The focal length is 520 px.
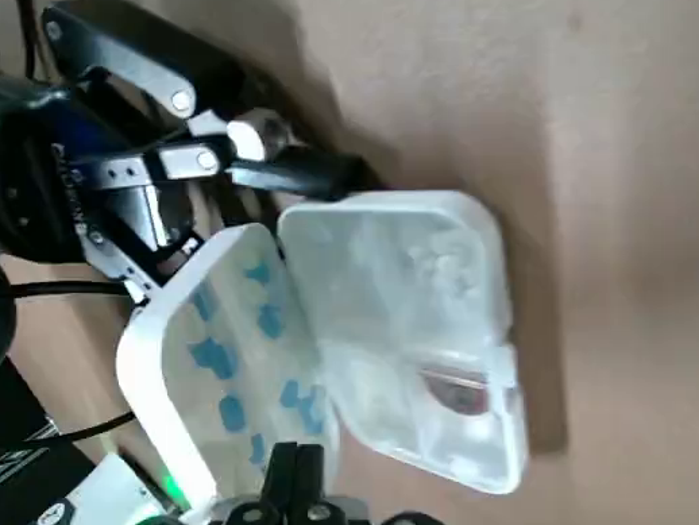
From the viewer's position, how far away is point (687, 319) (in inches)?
5.00

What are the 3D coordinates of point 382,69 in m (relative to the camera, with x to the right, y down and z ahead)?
(0.009, -0.054, 0.148)

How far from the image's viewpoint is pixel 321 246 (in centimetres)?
17.5

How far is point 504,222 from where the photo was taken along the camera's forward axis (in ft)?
0.480

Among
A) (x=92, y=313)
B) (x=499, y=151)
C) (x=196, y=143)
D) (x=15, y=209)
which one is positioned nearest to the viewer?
(x=499, y=151)

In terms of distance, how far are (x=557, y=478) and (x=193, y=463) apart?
0.125 m

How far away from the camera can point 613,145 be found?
0.119m

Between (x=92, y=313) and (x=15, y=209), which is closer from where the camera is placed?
(x=15, y=209)

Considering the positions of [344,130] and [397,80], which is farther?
[344,130]

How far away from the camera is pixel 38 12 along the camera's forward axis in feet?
0.854

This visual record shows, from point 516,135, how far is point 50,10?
0.468ft

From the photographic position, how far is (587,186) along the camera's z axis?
5.01 inches

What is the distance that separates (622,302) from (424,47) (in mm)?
83

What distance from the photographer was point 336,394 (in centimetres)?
21.2

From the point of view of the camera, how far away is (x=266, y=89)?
0.596ft

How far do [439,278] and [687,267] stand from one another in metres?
0.061

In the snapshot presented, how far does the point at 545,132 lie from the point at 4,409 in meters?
1.400

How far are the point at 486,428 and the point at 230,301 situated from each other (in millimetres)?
94

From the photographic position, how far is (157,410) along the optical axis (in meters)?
0.143

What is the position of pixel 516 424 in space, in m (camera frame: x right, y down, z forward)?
(0.052, 0.051, 0.163)

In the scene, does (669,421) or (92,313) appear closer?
(669,421)

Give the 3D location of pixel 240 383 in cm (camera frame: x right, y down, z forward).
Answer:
(-3.5, 3.9, 16.7)

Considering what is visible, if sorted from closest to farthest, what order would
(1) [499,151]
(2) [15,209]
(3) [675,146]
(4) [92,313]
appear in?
1. (3) [675,146]
2. (1) [499,151]
3. (2) [15,209]
4. (4) [92,313]
